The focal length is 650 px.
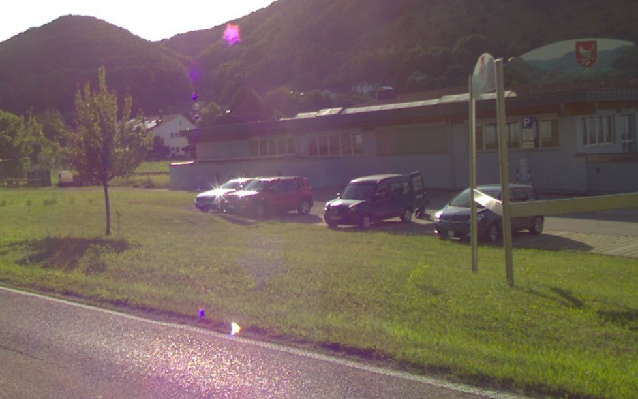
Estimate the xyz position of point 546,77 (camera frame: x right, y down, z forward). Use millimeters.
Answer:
(3094, -1676, 9772)

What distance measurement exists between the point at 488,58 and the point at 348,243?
10.1 meters

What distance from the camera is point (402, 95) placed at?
235 feet

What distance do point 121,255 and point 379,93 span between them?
62.5 meters

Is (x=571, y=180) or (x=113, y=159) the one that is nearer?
(x=113, y=159)

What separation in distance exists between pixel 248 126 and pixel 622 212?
26.7 metres

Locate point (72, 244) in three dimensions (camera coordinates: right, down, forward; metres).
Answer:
(-5.24, 0.97, 13.27)

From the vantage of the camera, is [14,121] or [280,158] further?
[14,121]

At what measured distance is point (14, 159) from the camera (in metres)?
71.0

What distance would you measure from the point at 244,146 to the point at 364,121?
12.3 metres

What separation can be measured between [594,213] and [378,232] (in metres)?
10.1

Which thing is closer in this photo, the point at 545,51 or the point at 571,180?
the point at 545,51

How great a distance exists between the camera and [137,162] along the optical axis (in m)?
17.6

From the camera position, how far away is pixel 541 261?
16.3 m

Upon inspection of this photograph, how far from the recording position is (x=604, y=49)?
10019mm

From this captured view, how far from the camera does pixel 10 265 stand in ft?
33.7

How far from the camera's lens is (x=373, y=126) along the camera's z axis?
1666 inches

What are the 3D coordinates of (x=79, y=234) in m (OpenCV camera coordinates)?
(-6.52, 0.97, 17.05)

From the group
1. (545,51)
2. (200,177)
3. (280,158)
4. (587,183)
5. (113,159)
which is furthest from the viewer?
(200,177)

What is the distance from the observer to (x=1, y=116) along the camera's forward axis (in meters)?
73.1

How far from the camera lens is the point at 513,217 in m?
9.70

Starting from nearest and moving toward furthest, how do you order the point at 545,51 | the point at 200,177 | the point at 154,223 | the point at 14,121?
the point at 545,51, the point at 154,223, the point at 200,177, the point at 14,121

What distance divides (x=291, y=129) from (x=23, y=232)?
102ft
